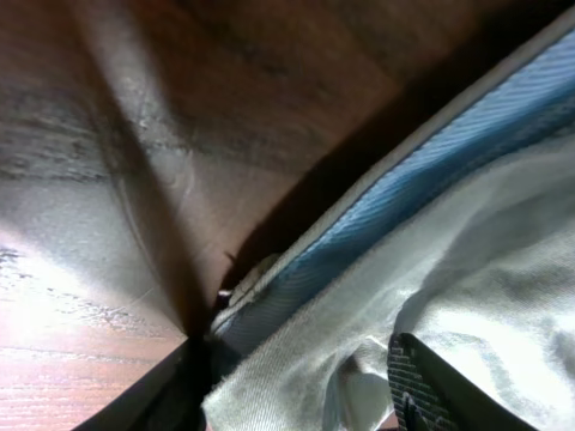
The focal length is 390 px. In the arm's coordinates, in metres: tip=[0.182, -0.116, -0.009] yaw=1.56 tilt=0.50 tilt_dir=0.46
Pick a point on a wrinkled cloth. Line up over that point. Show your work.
Wrinkled cloth: pixel (526, 274)
Going straight down, the gripper lands at: (296, 353)
Error right in the picture ≈ 0.063 m
Error up in the picture ≈ 0.008 m
Picture right, in the arm's axes = (cos(yaw), sin(yaw)) = (cos(1.56), sin(1.56)) = (0.011, 1.000)
Picture up, in the arm's axes = (-sin(yaw), cos(yaw)) = (-1.000, 0.011)
Move = error right × picture right + error up × picture up = 0.063 × (0.011, 1.000) + 0.008 × (-1.000, 0.011) = (-0.007, 0.063) m
New position = tip + move = (0.182, -0.116) + (-0.007, 0.063) = (0.175, -0.053) m
Length of the move = √((-0.007)² + 0.063²) = 0.063 m
Already lined up (within 0.02 m)? 0.063 ≥ 0.02, so no
